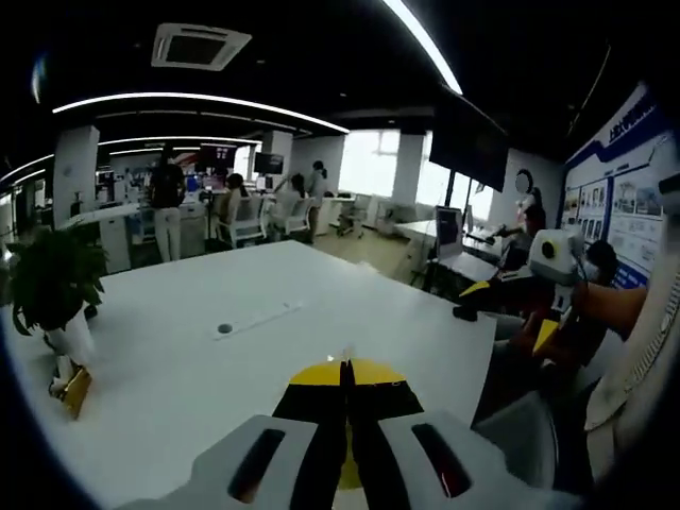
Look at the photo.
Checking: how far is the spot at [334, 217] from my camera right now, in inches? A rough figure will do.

193 inches

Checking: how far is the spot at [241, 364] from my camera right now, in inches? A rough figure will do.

16 inches

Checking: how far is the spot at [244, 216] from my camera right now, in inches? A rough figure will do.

97 inches

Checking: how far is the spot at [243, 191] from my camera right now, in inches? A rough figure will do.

97 inches

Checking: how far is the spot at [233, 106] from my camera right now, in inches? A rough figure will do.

151 inches

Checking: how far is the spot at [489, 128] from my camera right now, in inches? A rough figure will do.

31 inches

